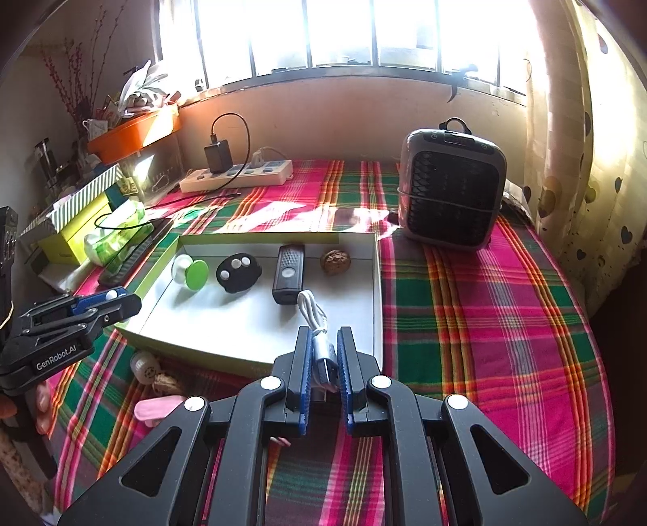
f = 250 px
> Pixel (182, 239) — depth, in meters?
0.282m
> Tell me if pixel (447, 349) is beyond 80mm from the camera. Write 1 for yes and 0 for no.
1
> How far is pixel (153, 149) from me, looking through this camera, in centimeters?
46.3cm
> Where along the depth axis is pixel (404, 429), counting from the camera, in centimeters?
5.5cm
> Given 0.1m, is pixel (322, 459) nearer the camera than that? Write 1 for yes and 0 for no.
0
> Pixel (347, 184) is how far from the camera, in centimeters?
42.0cm
